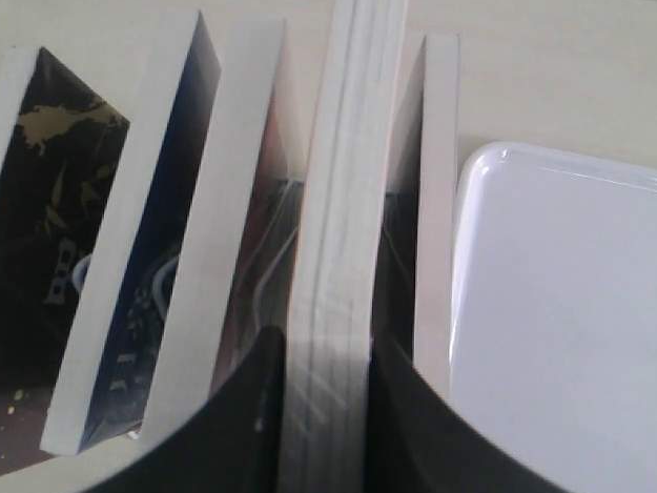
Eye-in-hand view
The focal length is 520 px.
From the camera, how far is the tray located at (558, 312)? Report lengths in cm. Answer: 35.1 cm
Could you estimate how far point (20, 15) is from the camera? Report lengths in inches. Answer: 16.1 in
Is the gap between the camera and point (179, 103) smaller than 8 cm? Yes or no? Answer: no
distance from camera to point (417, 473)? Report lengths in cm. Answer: 6.3 cm
